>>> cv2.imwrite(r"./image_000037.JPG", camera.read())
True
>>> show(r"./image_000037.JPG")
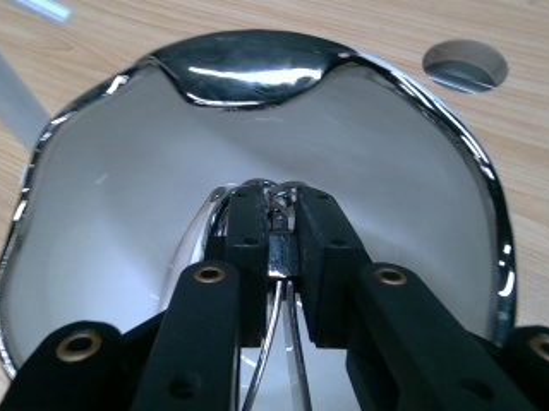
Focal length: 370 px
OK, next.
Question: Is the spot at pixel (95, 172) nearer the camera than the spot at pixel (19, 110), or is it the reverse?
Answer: spot at pixel (95, 172)

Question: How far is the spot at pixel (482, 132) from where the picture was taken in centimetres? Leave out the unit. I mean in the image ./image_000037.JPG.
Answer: 21.7

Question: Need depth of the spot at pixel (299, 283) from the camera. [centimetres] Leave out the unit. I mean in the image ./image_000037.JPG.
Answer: 9.6

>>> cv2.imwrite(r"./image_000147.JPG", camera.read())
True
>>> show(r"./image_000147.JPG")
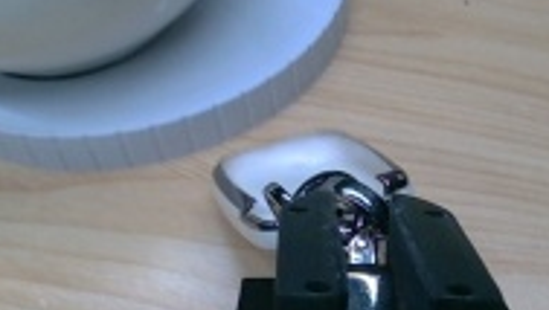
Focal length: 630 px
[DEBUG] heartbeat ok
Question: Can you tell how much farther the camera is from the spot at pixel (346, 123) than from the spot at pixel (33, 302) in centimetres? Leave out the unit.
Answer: 3.6

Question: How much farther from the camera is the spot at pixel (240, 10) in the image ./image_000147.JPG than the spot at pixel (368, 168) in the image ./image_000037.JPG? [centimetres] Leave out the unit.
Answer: 11.5

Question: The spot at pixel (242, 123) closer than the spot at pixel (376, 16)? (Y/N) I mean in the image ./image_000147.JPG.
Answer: Y

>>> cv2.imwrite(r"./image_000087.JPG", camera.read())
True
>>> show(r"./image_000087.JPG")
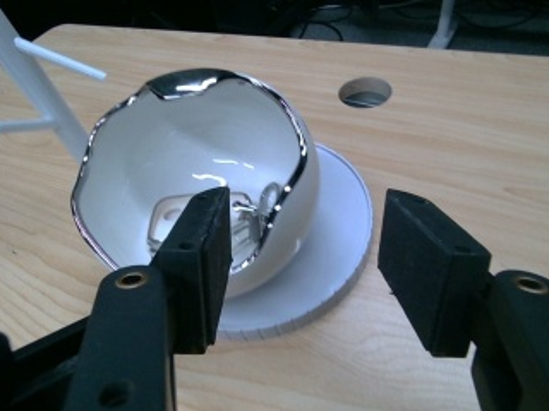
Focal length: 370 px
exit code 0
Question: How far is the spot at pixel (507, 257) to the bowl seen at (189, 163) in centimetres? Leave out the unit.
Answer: 21.4

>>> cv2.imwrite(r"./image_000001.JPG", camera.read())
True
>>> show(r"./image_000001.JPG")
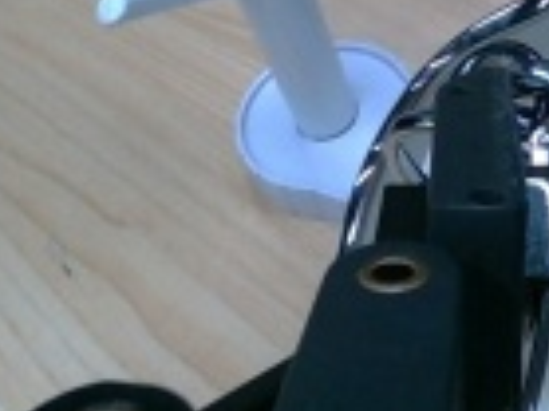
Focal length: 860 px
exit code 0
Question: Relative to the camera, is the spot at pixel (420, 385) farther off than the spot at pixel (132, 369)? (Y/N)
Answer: N

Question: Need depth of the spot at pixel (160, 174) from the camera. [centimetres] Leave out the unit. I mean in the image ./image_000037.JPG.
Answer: 14.2

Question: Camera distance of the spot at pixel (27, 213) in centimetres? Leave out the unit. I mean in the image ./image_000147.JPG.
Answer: 19.5

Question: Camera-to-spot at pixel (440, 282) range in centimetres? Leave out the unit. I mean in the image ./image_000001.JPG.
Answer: 7.2

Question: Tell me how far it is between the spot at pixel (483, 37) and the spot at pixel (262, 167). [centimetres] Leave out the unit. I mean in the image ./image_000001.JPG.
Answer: 13.0

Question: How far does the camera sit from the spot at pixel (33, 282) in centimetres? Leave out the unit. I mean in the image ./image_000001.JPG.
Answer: 29.3

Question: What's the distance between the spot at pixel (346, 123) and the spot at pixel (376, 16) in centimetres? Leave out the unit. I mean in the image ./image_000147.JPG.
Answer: 6.0

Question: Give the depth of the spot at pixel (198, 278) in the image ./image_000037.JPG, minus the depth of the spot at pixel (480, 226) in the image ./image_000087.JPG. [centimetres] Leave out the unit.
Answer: -17.3

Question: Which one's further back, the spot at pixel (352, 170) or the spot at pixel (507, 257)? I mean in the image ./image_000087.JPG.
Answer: spot at pixel (352, 170)

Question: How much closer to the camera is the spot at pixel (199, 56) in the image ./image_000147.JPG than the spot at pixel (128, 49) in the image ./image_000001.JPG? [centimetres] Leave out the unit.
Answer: 12.1

